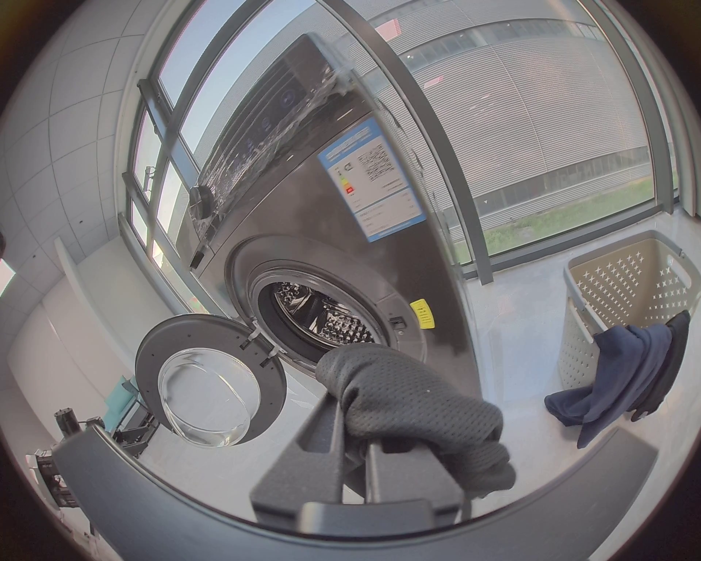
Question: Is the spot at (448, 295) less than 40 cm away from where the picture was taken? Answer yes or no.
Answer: yes

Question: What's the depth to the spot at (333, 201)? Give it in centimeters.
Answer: 19.8 cm

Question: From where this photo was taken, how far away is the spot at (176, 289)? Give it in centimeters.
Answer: 258.9 cm

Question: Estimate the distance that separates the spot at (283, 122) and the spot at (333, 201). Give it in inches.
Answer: 4.0 in

